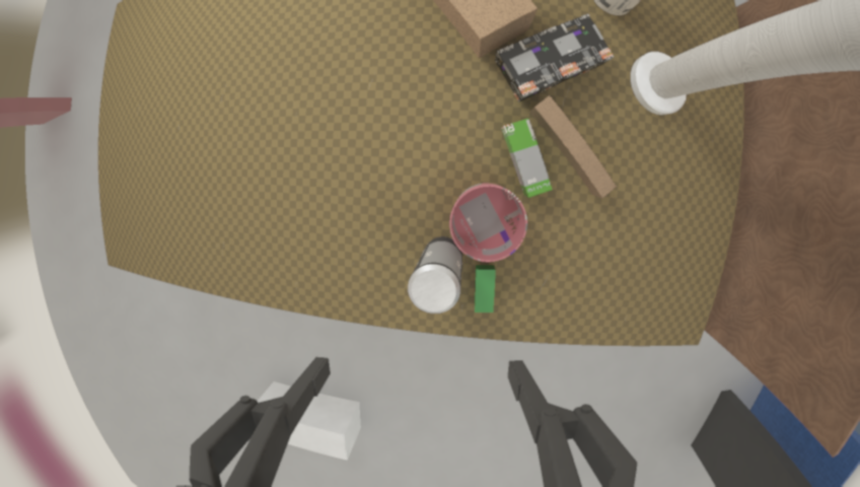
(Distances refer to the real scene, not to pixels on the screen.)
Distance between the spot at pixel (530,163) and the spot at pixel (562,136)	0.053 metres
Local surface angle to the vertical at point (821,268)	0°
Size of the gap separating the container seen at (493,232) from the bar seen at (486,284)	0.021 metres
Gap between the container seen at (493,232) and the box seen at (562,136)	0.088 metres
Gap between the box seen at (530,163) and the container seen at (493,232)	0.012 metres
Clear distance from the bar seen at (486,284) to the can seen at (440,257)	0.020 metres
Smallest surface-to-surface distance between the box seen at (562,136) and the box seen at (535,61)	0.011 metres
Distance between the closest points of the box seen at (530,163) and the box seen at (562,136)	0.015 metres
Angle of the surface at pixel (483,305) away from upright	90°
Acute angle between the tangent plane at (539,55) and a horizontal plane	0°
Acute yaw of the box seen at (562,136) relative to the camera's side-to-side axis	49°
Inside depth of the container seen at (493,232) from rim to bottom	0.048 metres
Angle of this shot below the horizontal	75°
